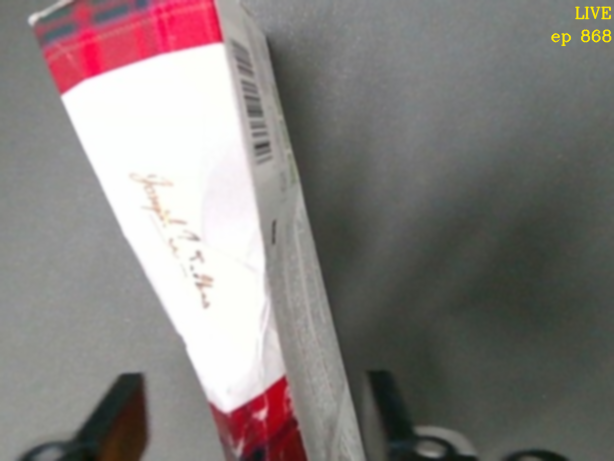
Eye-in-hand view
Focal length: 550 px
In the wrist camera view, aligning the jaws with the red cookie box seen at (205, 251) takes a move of 0.7 centimetres left and 5.1 centimetres up.
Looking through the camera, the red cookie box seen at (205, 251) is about 12.1 centimetres away.
